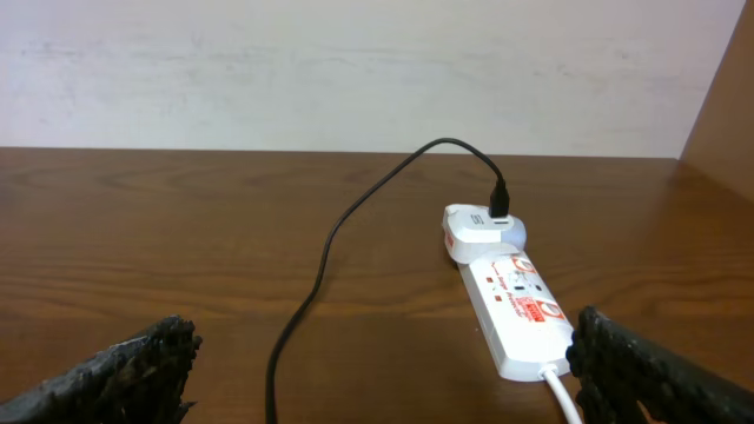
> Distance of the narrow white power-strip socket at column 527, row 329 from the gripper fingertips (millimetres)? Answer in JSON.
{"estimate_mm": 222}
